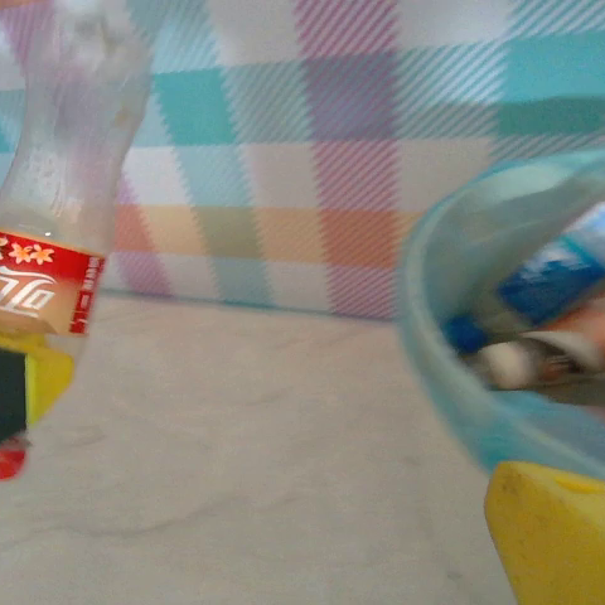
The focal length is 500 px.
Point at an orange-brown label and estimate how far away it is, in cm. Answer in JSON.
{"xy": [35, 284], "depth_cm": 23.7}
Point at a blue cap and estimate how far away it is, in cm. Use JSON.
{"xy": [460, 330], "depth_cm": 40.0}
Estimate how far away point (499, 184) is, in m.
0.356
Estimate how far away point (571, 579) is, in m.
0.072
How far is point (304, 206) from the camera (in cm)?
60.1
